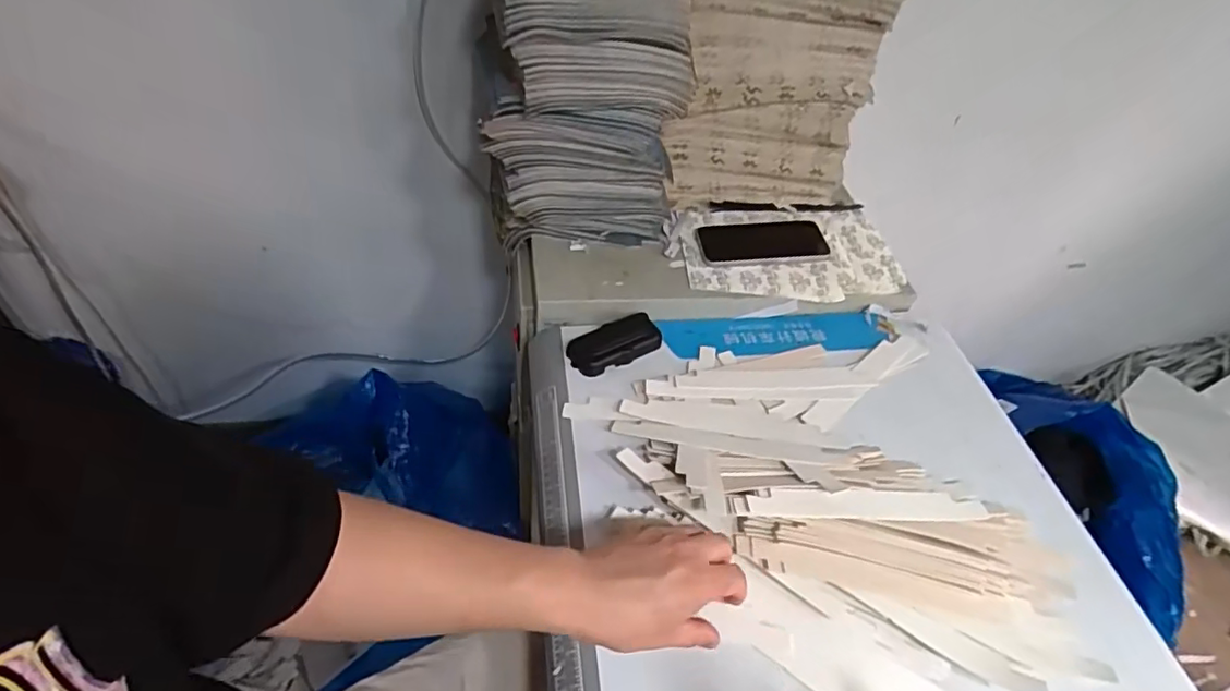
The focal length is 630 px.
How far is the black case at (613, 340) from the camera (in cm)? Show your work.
Edge pixels: (571, 365), (655, 325)
Real span parallel to the image plane ≈ 10.8 cm
Apparent span = √((655 - 571)² + (365 - 325)²) = 93 px
Distance = focal length × real span / apparent span = 630 × 10.8 / 93 = 73.2 cm
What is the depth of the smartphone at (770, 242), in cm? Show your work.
Edge pixels: (698, 246), (825, 238)
Real span parallel to the image plane ≈ 16.6 cm
Apparent span = √((825 - 698)² + (246 - 238)²) = 127 px
Distance = focal length × real span / apparent span = 630 × 16.6 / 127 = 82.3 cm
